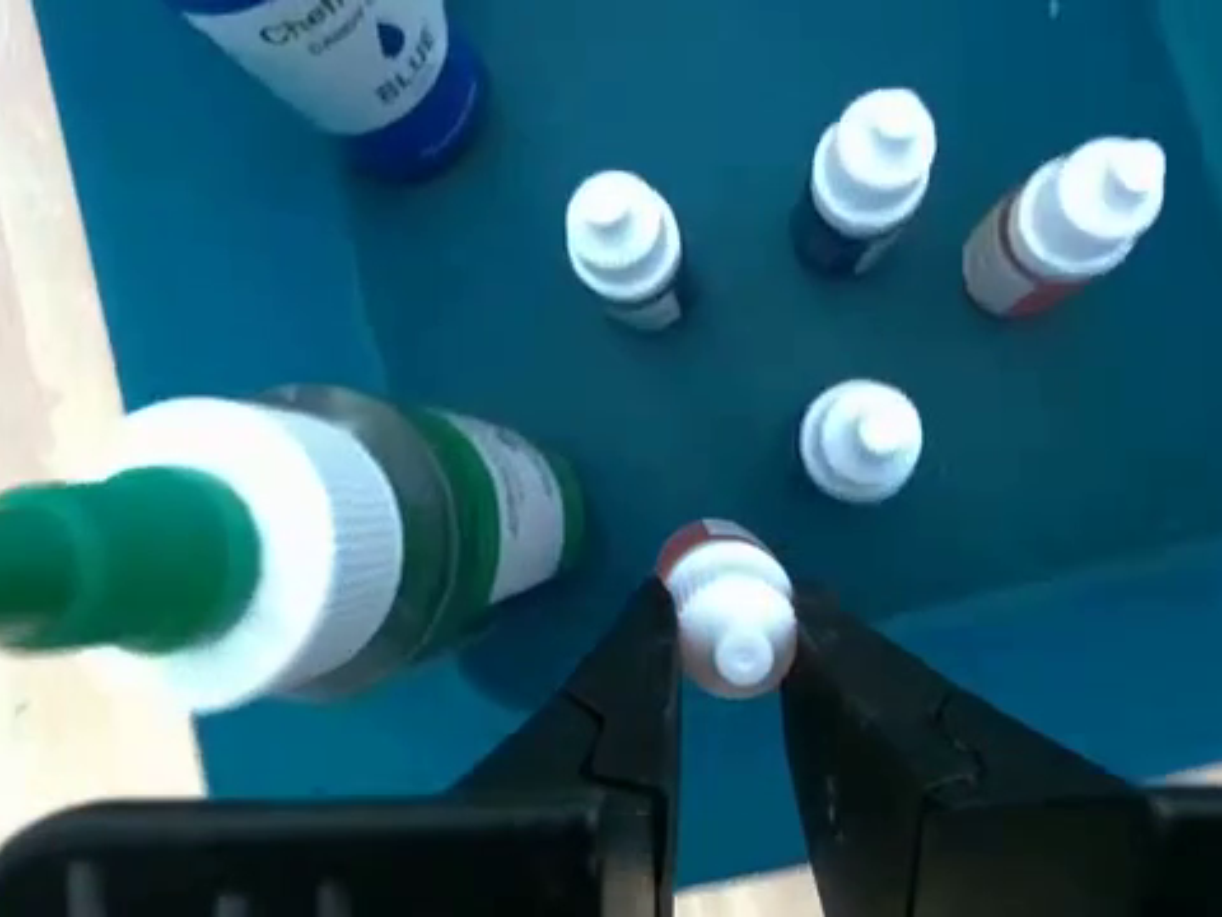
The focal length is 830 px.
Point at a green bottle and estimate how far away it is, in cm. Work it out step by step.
Location: (306, 536)
Endpoints: (189, 397), (227, 706)
Span in pixels = √((227 - 189)² + (706 - 397)²) = 311 px
Actual span ≈ 2.6 cm
Depth = focal length × actual span / span in pixels = 830 × 2.6 / 311 = 6.9 cm
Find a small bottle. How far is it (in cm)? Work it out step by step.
Location: (1057, 233)
Endpoints: (966, 286), (1165, 162)
Span in pixels = √((1165 - 966)² + (286 - 162)²) = 234 px
Actual span ≈ 3.9 cm
Depth = focal length × actual span / span in pixels = 830 × 3.9 / 234 = 13.8 cm
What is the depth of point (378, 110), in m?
0.147
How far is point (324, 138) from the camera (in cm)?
17.3
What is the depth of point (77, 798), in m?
0.173
